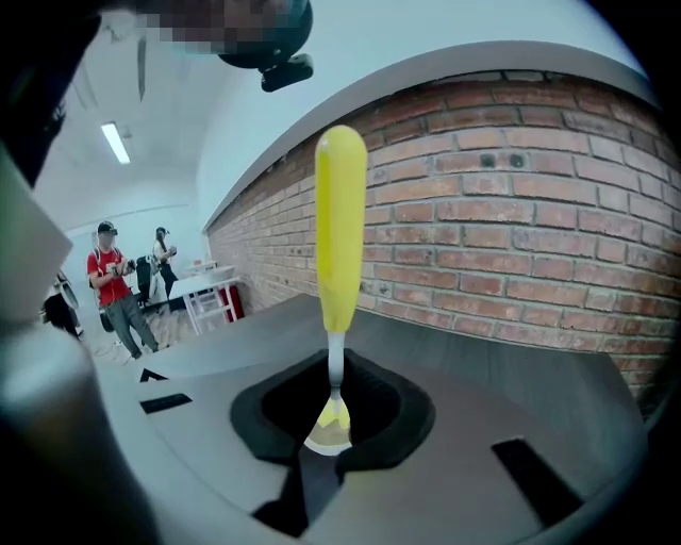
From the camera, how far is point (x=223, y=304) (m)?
Approx. 1.188 m
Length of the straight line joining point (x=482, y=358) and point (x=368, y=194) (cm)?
Approx. 54.1 cm
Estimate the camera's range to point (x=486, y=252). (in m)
Approx. 0.304 m
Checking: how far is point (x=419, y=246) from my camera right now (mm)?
Approx. 411 mm
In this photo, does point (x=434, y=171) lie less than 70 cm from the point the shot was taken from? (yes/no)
Yes
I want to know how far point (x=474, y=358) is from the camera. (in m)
Approx. 0.287 m
